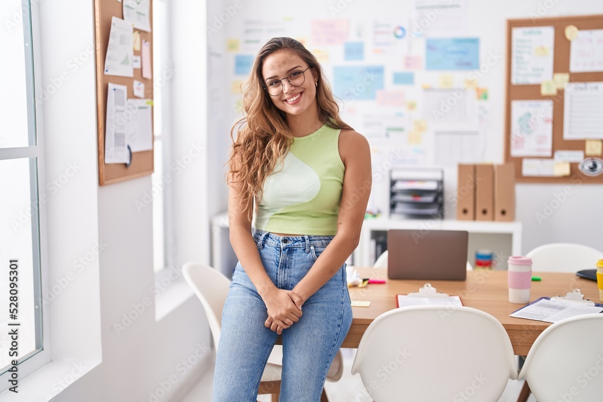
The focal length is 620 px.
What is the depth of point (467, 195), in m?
3.488
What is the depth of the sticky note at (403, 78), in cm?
376.4
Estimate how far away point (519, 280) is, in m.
2.070
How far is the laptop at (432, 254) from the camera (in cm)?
234.6
